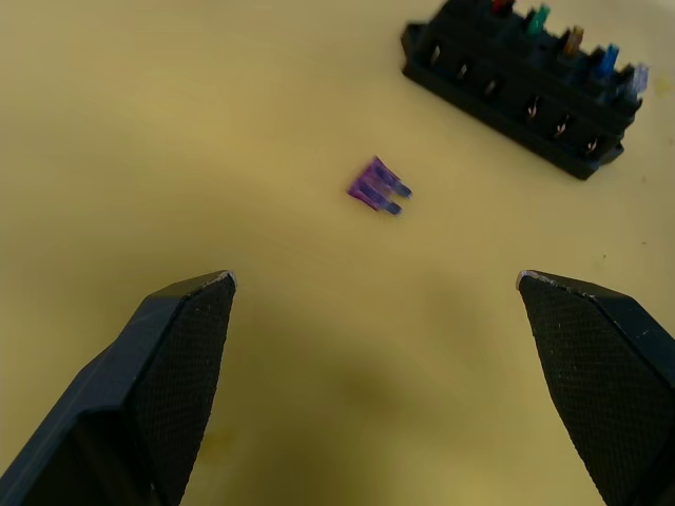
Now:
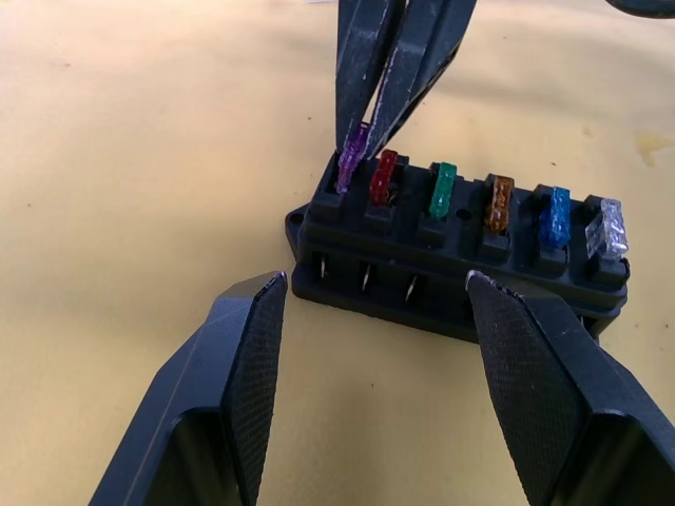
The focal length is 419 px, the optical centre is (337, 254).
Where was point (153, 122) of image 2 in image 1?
out of view
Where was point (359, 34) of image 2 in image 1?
out of view
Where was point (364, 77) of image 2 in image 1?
out of view
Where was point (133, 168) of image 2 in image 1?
out of view
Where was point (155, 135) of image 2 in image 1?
out of view
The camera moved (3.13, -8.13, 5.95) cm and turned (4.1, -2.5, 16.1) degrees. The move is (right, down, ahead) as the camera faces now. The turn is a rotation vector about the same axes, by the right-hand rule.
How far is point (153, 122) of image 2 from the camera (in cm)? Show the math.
Same point in image 1: out of view, so can't triangulate
Depth by eye: about 18.0 cm
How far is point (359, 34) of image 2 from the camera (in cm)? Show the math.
Same point in image 1: out of view, so can't triangulate
Depth by eye: about 10.7 cm
